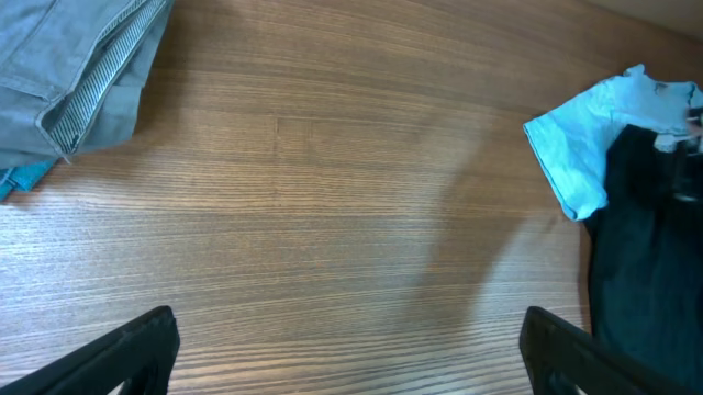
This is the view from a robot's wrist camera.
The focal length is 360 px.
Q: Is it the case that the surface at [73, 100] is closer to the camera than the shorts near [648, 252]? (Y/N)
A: Y
